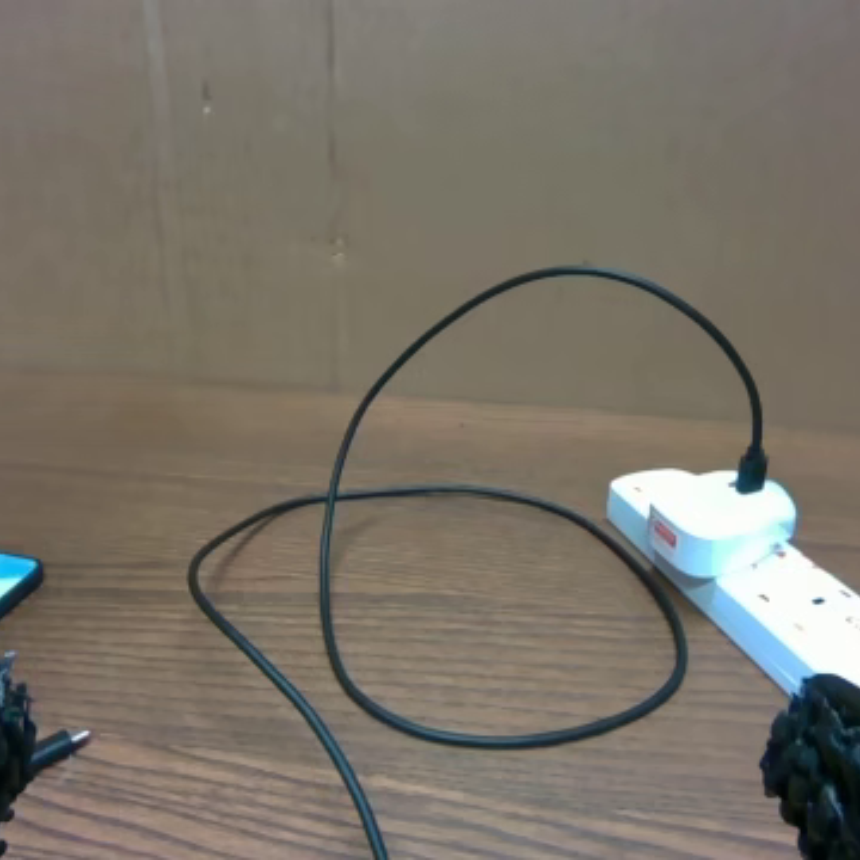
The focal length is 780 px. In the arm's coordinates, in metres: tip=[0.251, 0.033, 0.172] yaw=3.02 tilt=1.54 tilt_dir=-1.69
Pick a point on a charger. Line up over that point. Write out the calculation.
Charger: at (708, 529)
Spot straight below the gripper: below the picture
Offset right in the picture ≈ 0.140 m
Offset up in the picture ≈ 0.246 m
Picture right, in the arm's axes = (cos(yaw), sin(yaw)) = (cos(3.02), sin(3.02)) = (-0.993, 0.121)
Picture up, in the arm's axes = (-sin(yaw), cos(yaw)) = (-0.121, -0.993)
Move = offset right × picture right + offset up × picture up = 0.140 × (-0.993, 0.121) + 0.246 × (-0.121, -0.993) = (-0.169, -0.227) m
Goal = tip + move = (0.251, 0.033) + (-0.169, -0.227) = (0.082, -0.194) m
Distance to move = √((-0.169)² + (-0.227)²) = 0.283 m
Lined up already (within 0.02 m)? 0.283 ≥ 0.02, so no
